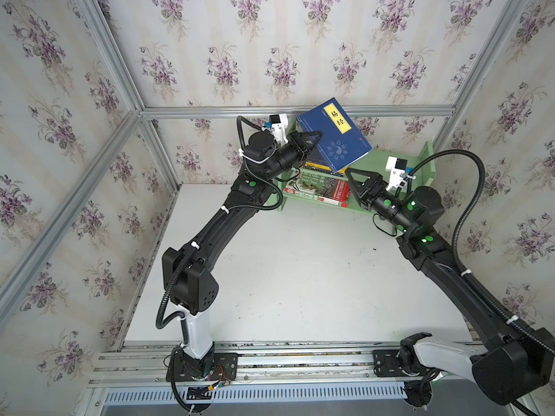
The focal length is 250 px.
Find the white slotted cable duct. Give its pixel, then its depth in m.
(310, 393), 0.707 m
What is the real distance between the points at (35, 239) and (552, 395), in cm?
131.6
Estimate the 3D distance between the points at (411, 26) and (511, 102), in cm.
39.1
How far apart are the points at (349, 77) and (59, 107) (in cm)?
88.7
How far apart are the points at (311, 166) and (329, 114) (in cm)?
22.2
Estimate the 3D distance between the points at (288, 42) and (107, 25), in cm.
55.1
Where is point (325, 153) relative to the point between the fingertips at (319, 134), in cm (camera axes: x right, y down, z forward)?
1.4, 5.3, -1.3
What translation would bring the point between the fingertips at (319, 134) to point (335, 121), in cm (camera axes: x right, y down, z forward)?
4.4, -4.1, 1.2
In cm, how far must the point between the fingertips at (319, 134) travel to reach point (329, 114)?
7.1
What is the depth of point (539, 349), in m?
0.41
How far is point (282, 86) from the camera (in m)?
0.97
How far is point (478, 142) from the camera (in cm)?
90.5
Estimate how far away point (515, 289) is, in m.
0.76
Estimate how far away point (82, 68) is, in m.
0.71
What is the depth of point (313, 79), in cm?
93.9
